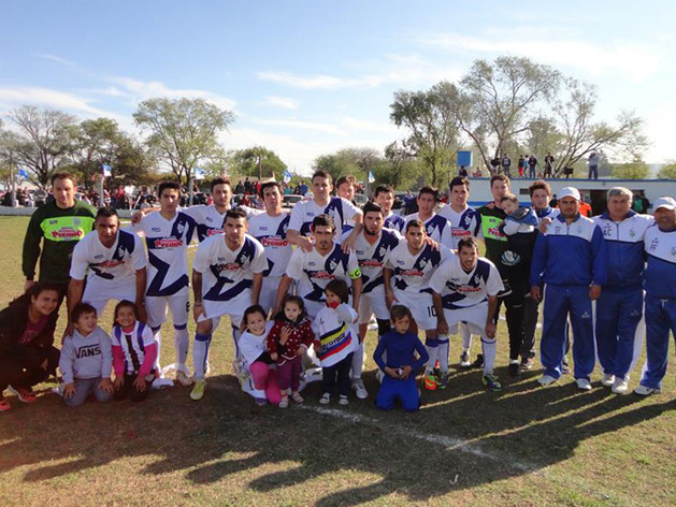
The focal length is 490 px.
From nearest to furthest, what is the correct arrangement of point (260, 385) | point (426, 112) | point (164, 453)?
point (164, 453)
point (260, 385)
point (426, 112)

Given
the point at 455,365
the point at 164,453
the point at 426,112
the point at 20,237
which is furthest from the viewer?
the point at 426,112

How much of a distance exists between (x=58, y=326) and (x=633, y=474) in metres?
7.06

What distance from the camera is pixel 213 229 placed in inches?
222

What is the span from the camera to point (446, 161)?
4984cm

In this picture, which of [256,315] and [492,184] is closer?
[256,315]

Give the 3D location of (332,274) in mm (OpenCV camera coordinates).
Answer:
(-54, 214, 5028)

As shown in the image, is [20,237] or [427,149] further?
[427,149]

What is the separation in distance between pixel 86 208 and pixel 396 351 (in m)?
3.60

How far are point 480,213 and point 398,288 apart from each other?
59.2 inches

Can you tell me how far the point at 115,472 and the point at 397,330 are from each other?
2.66m

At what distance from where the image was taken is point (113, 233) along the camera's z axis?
4734mm

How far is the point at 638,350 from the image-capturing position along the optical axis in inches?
202

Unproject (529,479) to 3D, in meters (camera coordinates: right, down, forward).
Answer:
(1.35, 1.59, 3.46)

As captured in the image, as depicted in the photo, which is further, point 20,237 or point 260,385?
point 20,237

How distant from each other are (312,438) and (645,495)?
93.8 inches

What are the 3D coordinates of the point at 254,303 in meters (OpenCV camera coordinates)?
(-0.86, 0.51, 5.06)

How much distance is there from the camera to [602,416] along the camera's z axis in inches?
176

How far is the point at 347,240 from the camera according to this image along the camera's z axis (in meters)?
5.01

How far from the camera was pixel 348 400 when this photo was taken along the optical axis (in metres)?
4.80

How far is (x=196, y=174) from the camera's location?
119 feet

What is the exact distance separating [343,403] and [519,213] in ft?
9.31

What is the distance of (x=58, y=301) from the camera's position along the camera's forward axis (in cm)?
491
